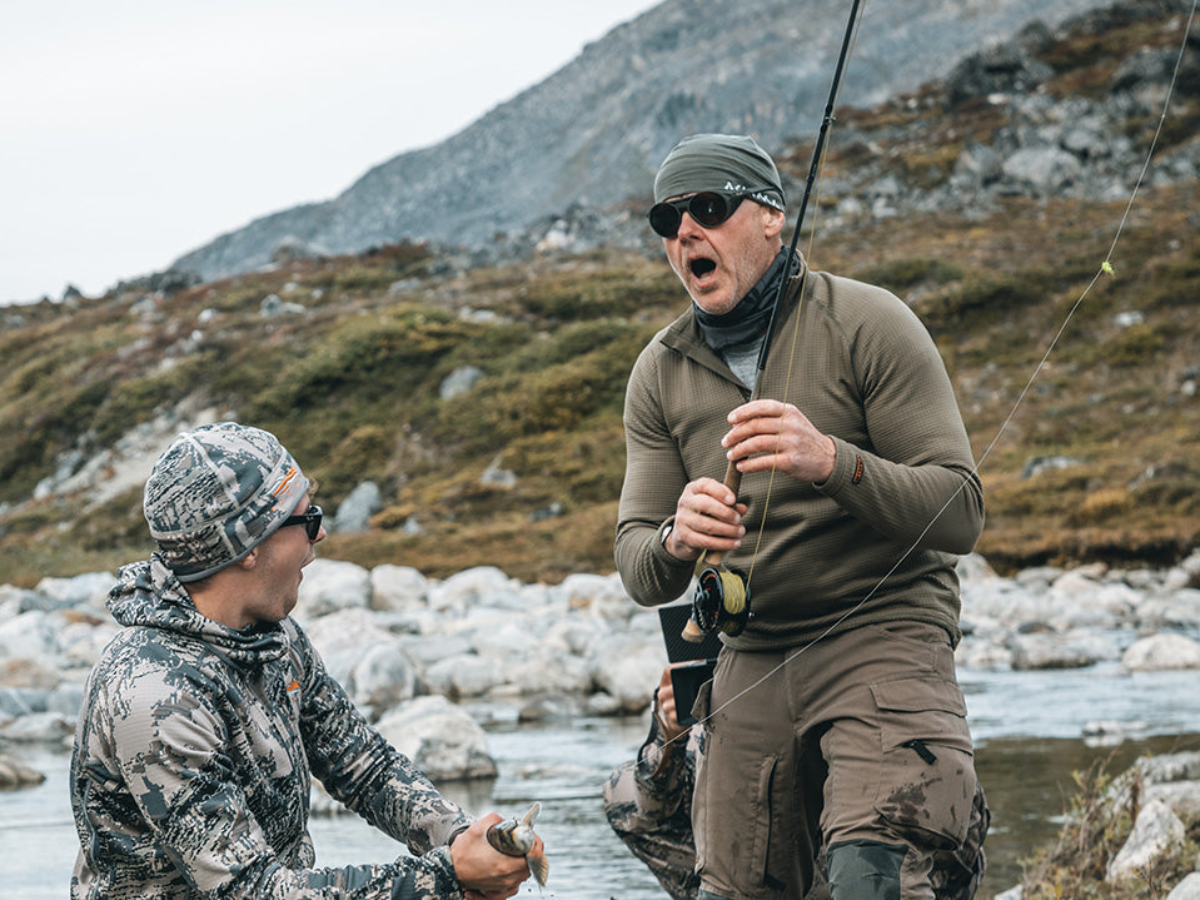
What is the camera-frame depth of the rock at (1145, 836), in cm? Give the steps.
Edge pixels: (1106, 875), (1183, 824)
True size parallel to the image plane ≈ 33.6 cm
Size in the image = √((1183 - 1106)² + (875 - 824)²) = 92 px
Focal length ≈ 1610 px
Depth = focal length · true size / size in the image = 1610 · 33.6 / 92 = 588.0 cm
